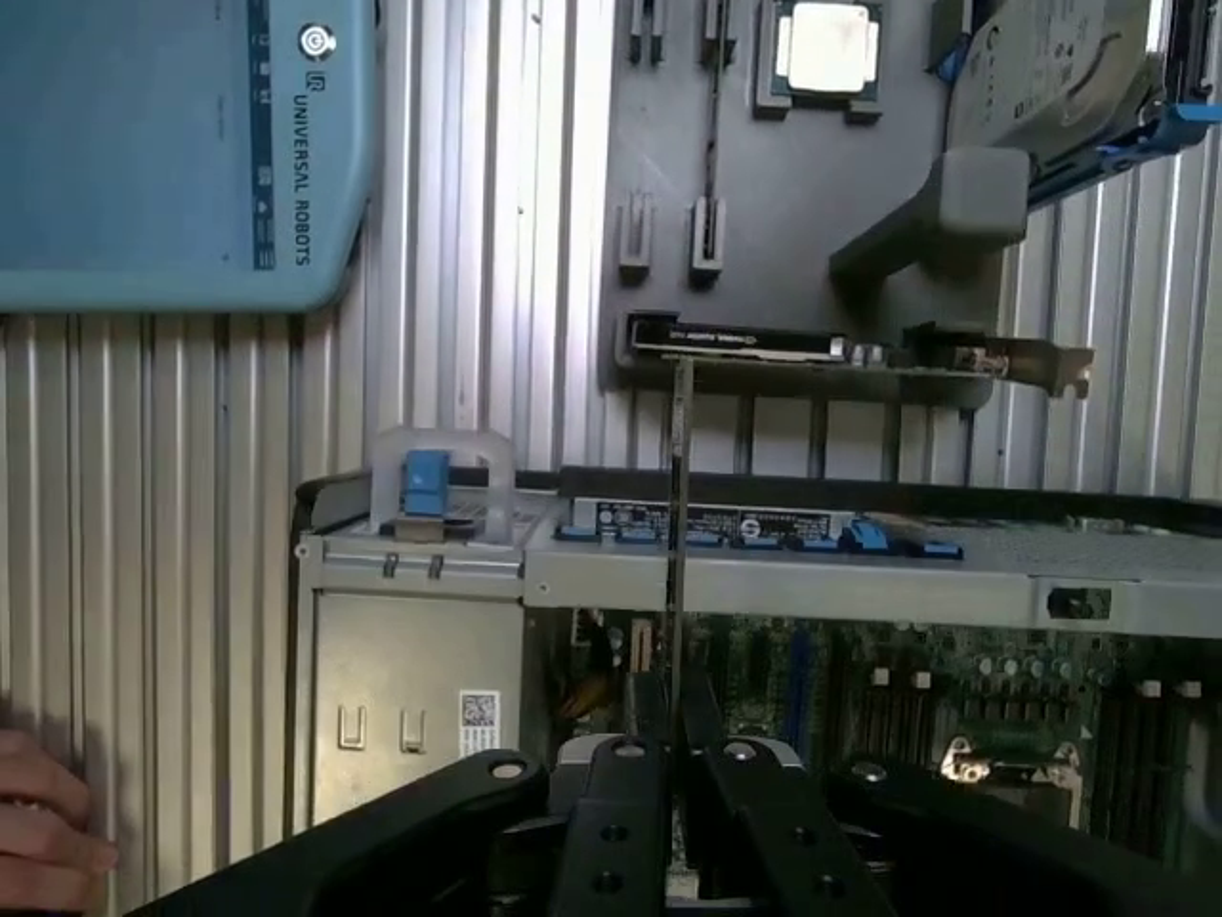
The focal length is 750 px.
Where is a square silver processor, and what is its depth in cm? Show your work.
Position in the image: (829, 39)
Endpoints: (778, 44), (877, 51)
Size in pixels = sqrt((877 - 778)**2 + (51 - 44)**2) = 99 px
Real size ~ 4.9 cm
Distance from the camera = focal length * real size / size in pixels = 750 * 4.9 / 99 = 37.1 cm
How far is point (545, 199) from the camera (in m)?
0.39
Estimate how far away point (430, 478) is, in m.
0.24
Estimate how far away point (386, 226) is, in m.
0.40
